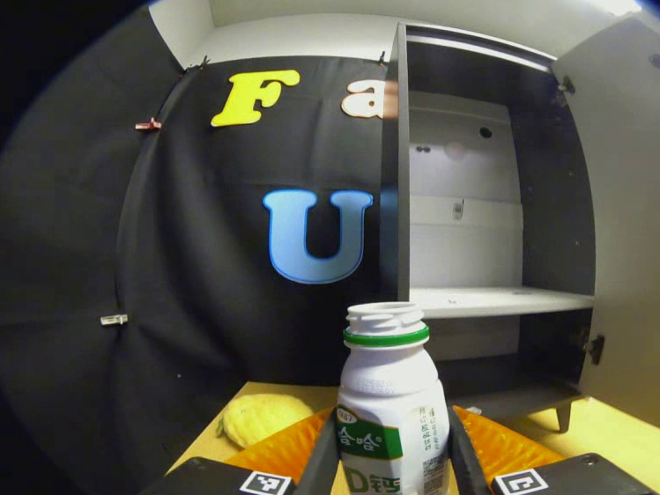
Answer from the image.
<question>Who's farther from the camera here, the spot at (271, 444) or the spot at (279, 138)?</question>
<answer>The spot at (279, 138).</answer>
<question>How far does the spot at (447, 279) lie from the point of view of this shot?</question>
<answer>0.279 m.</answer>
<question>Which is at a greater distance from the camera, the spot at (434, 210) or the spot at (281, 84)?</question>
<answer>The spot at (281, 84).</answer>
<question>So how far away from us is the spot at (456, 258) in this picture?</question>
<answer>0.281 m.</answer>
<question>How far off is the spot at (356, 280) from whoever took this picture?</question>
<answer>0.481 m.</answer>
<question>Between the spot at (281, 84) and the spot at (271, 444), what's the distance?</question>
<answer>0.672 m.</answer>
